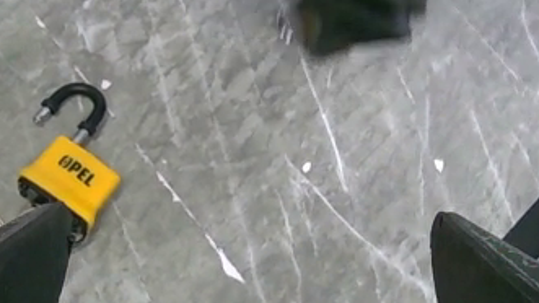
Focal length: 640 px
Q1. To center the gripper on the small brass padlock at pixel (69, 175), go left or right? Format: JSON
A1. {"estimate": "left"}

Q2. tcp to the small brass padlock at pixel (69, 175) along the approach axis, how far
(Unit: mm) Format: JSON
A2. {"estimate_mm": 130}

